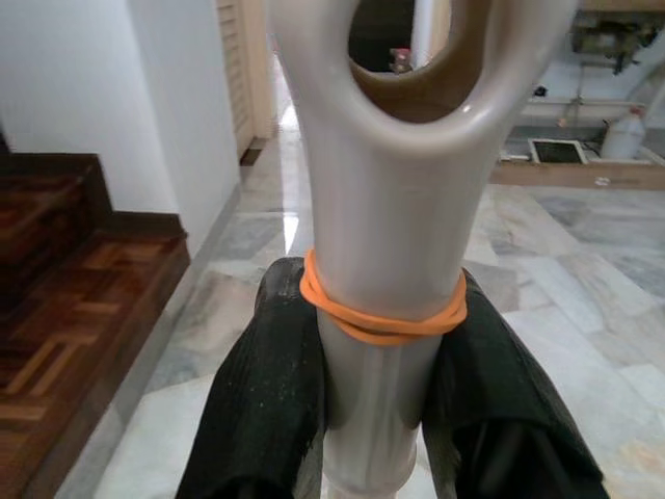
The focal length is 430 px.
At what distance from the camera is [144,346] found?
0.987 m

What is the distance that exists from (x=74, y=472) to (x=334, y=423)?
930 mm

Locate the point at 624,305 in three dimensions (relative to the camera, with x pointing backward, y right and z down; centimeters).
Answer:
(-124.4, 85.5, 17.1)

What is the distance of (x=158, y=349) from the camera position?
3.439 feet

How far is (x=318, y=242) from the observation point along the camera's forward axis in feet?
0.199

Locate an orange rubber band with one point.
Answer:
[380, 322]

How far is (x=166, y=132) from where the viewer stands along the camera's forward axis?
109.2 centimetres

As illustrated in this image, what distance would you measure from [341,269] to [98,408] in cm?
95.7

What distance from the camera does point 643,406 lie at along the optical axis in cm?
96.0

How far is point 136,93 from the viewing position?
0.982 m

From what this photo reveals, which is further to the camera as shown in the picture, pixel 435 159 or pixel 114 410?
pixel 114 410

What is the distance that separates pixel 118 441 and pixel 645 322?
1375mm

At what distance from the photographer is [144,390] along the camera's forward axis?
0.980m

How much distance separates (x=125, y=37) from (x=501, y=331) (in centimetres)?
108.4

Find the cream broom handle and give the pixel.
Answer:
(384, 208)

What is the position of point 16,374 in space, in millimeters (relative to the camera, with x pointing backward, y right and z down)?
(-809, -613, 245)

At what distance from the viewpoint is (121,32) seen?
2.992ft

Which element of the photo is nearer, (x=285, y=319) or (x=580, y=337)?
(x=285, y=319)

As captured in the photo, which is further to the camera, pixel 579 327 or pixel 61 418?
pixel 579 327
